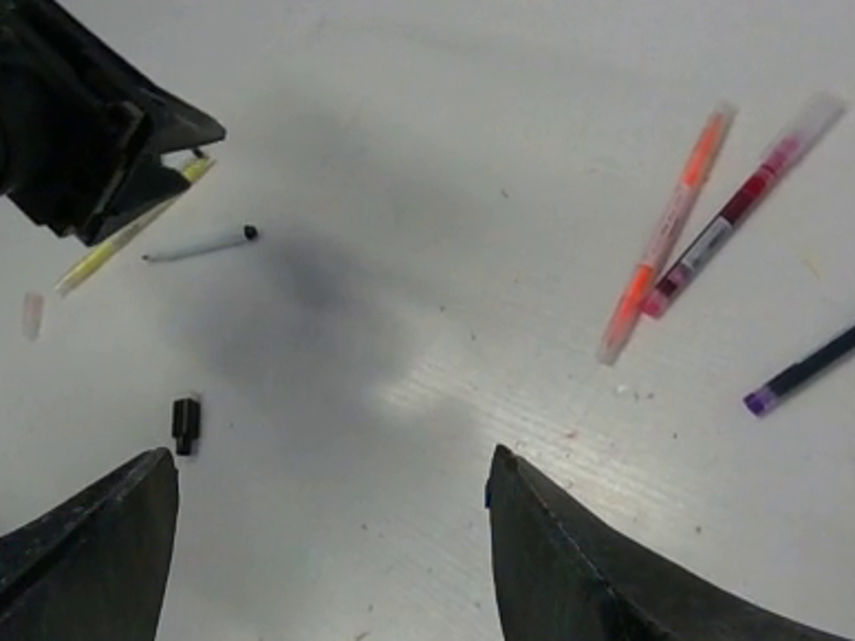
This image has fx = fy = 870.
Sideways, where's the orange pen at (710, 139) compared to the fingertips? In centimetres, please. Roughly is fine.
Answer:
About 19 centimetres right, I think.
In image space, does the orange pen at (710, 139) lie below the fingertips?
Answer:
No.
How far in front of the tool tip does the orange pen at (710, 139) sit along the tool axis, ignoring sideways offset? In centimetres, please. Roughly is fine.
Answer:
Approx. 30 centimetres.
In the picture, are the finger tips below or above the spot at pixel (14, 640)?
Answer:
The finger tips appear above the spot at pixel (14, 640) in the picture.
